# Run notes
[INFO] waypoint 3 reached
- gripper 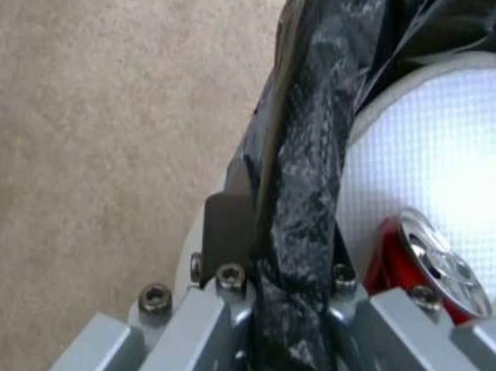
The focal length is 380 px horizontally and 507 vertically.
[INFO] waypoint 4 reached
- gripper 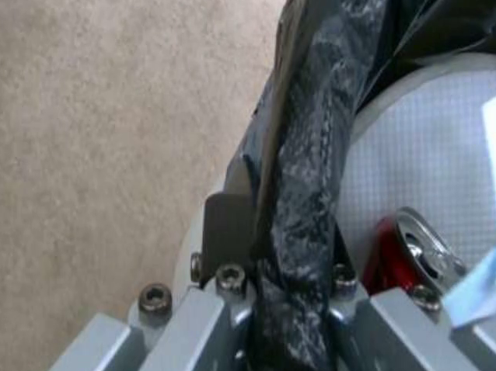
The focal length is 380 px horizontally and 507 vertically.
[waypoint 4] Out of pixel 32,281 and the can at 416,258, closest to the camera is the can at 416,258.
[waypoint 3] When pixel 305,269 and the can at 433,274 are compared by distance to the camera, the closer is pixel 305,269.
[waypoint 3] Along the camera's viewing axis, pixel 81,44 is 445 mm out.
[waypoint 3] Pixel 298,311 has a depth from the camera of 93 mm.
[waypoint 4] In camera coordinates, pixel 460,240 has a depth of 201 mm.
